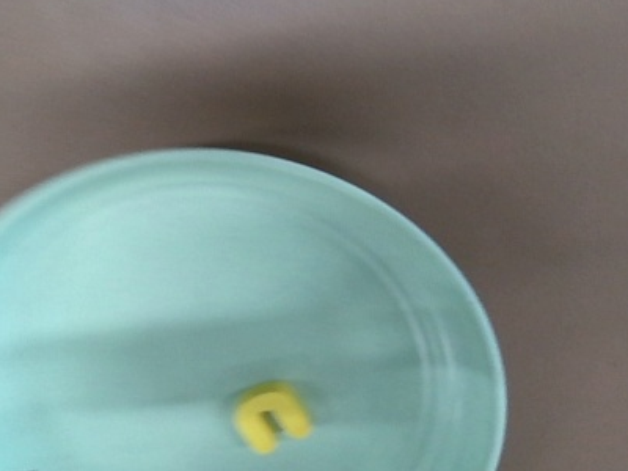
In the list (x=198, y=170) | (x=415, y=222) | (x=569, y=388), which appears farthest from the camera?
(x=569, y=388)

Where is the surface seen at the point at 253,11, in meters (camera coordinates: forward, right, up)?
(0.181, -0.018, 0.065)

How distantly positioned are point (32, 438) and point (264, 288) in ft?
0.356

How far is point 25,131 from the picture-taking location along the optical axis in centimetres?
18.8

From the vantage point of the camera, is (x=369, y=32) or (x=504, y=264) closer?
(x=369, y=32)

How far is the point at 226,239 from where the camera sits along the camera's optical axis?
0.199 metres

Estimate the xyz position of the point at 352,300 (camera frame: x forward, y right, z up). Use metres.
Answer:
(0.208, 0.013, -0.022)

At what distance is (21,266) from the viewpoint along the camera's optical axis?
191 mm

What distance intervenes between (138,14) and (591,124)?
142mm

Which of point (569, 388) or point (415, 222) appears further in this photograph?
point (569, 388)

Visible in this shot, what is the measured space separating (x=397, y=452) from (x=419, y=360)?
4.1 cm

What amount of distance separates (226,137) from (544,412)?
0.155m

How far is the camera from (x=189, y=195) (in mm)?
190

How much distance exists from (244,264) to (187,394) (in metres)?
0.057

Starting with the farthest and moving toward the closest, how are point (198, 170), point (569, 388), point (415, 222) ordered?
point (569, 388)
point (415, 222)
point (198, 170)

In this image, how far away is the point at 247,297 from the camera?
20.7 centimetres

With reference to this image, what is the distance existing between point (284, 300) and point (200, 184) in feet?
0.164

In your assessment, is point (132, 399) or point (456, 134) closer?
point (456, 134)

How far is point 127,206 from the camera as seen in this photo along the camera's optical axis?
0.625 ft

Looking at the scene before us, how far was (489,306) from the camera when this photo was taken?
0.714 feet

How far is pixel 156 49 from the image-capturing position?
0.599 feet

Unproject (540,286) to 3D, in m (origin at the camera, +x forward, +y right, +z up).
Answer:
(0.216, 0.077, -0.018)

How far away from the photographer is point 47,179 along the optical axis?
0.194 m
